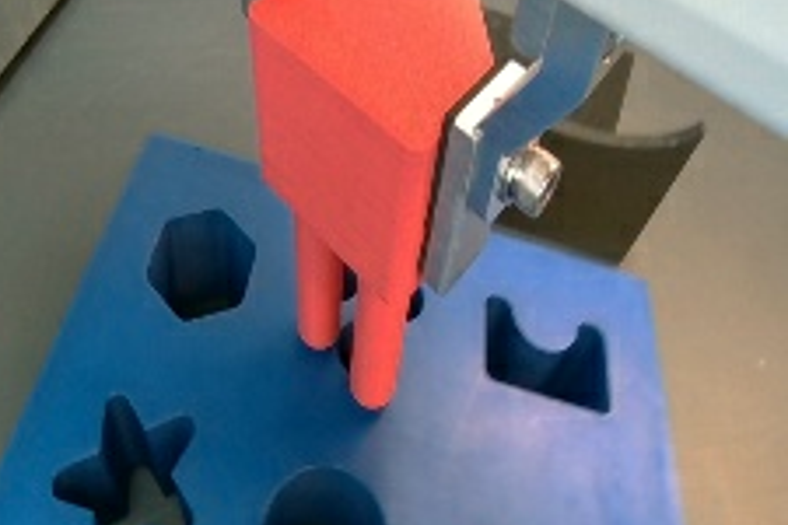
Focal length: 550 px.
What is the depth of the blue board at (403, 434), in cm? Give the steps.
True span ≈ 23.2 cm
Edge pixels: (15, 434), (667, 434)
Span in the image = 667 − 15 = 652 px
Depth = focal length × true span / span in the image = 550 × 23.2 / 652 = 19.6 cm
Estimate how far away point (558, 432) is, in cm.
20.1
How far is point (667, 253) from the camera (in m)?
0.316
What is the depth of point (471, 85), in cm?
11.8
